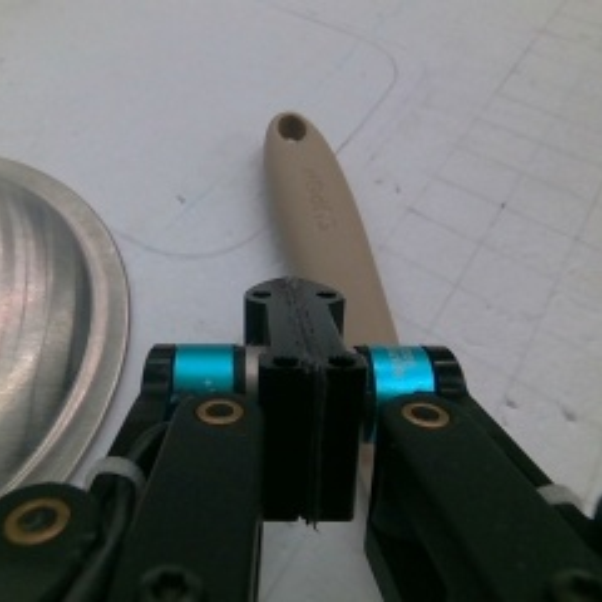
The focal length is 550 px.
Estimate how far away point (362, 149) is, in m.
0.19
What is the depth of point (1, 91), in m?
0.21
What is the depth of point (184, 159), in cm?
18.6
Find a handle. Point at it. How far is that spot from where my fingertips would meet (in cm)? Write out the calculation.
Where the fingertips would meet: at (282, 336), depth ~ 11.4 cm
Handle: at (314, 209), depth ~ 15.7 cm
Ahead = object depth - fingertip depth = 15.7 - 11.4 = 4.3 cm
Right of the fingertips ~ 1.3 cm
Down from the fingertips ~ -3.4 cm
Distance = sqrt(ahead**2 + right**2 + down**2) = sqrt(4.3**2 + 1.3**2 + (-3.4)**2) = 5.6 cm
